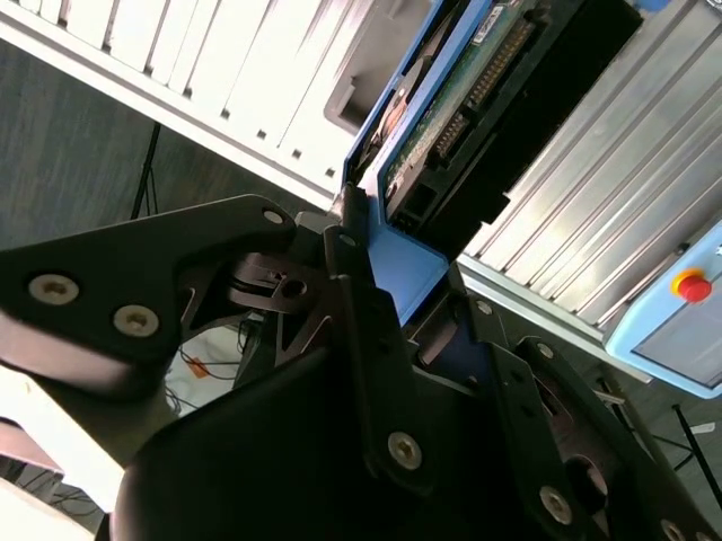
Quick one: depth of point (248, 145)?
(a) 18.2 inches
(b) 9.4 inches
(a)

What's the depth of the disk near (452, 124) in this frame?
(a) 22.3 inches
(b) 4.7 inches
(c) 10.2 inches
(b)

Say the depth of point (106, 65).
(a) 8.1 inches
(b) 2.0 inches
(c) 4.0 inches
(d) 16.4 inches
(d)

